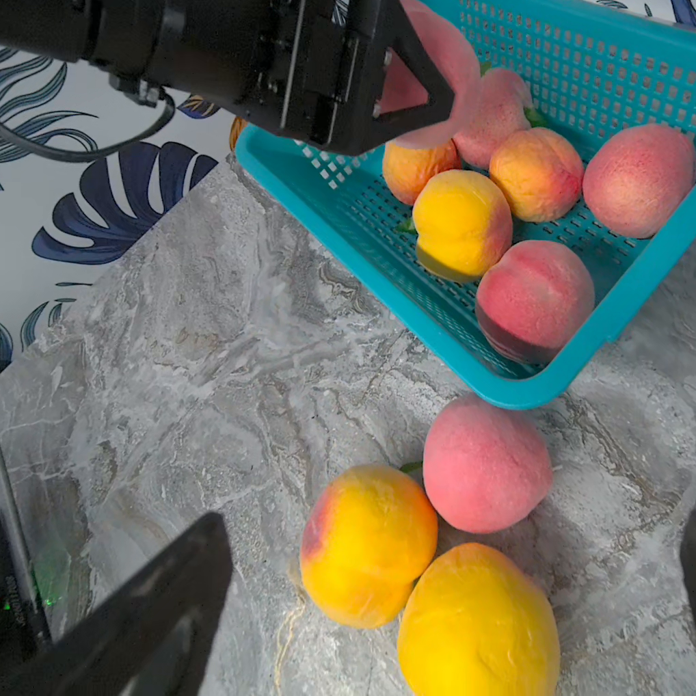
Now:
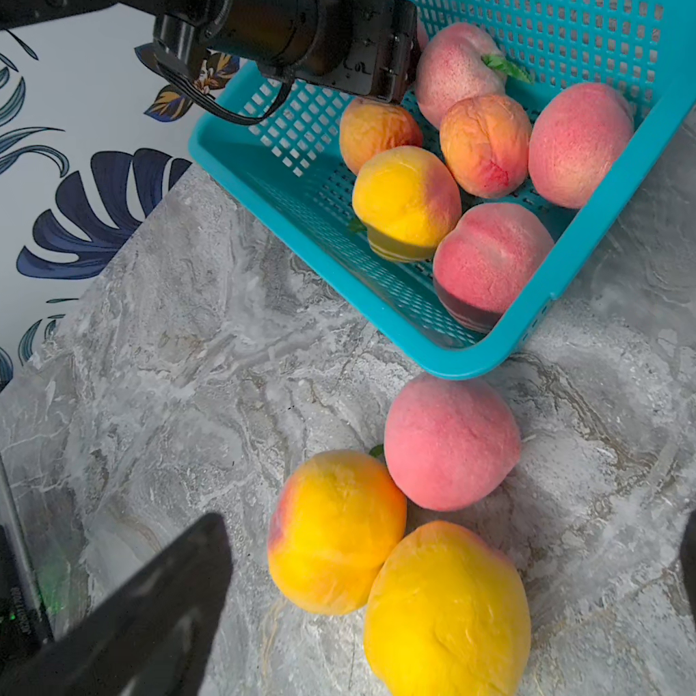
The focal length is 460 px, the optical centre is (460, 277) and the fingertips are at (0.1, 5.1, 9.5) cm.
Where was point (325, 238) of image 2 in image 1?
[369, 250]
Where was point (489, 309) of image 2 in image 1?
[533, 342]
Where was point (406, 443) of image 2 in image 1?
[450, 464]
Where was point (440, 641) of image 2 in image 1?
[483, 660]
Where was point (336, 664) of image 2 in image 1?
[353, 677]
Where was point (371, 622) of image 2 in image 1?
[409, 637]
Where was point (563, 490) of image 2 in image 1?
[587, 522]
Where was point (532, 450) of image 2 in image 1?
[558, 481]
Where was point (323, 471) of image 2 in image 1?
[363, 485]
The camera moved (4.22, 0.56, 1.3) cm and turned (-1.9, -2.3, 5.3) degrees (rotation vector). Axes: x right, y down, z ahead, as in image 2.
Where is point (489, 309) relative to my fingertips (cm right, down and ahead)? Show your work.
In image 1: (533, 342)
Lens distortion: small
Without the rotation = (533, 342) rotated by (1.9, 2.3, -5.3) degrees = (557, 319)
Parallax in x = 557 − 489 = 68 px
Pixels from centre = 557 − 460 = 97 px
Depth = (focal length × move right − pixels from centre × move ahead) / parallax = (460 × 4.22 − 97 × 1.3) / 68 = (1941.2 − 126.1) / 68 = 1815.1 / 68 = 26.7 cm
Right of the camera ≈ 1.7 cm
Down from the camera ≈ 1.7 cm
Offset = (right, down, depth) − fingertips = (1.7, 1.7, 26.7) − (0.1, 5.1, 9.5) = (1.6, -3.4, 17.2) cm
Between the fingers? no
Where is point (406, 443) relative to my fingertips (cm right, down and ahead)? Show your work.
In image 1: (450, 464)
Lens distortion: small
Without the rotation = (450, 464) rotated by (1.9, 2.3, -5.3) degrees = (485, 446)
Parallax in x = 485 − 406 = 79 px
Pixels from centre = 485 − 460 = 25 px
Depth = (focal length × move right − pixels from centre × move ahead) / parallax = (460 × 4.22 − 25 × 1.3) / 79 = (1941.2 − 32.5) / 79 = 1908.7 / 79 = 24.2 cm
Right of the camera ≈ -2.8 cm
Down from the camera ≈ 8.2 cm
Offset = (right, down, depth) − fingertips = (-2.8, 8.2, 24.2) − (0.1, 5.1, 9.5) = (-2.9, 3.1, 14.7) cm
Between the fingers? no
